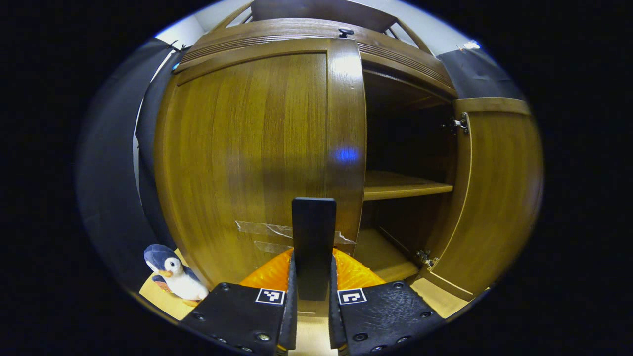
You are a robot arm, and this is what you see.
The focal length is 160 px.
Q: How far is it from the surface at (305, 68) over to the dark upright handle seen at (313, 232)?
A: approx. 19.2 cm
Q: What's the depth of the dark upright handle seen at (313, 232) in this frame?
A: approx. 11.5 cm
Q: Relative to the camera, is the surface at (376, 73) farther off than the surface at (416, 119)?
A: no
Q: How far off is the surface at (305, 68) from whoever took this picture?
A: approx. 13.9 cm
